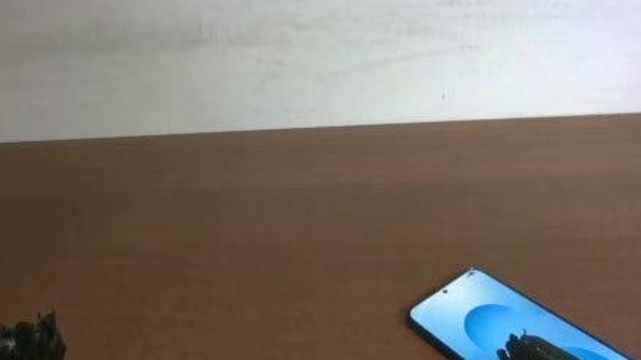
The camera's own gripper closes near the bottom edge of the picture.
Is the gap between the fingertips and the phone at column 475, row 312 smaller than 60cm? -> Yes.
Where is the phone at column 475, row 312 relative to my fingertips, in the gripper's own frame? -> Right by 12.2cm, then down by 14.0cm, then forward by 17.7cm.
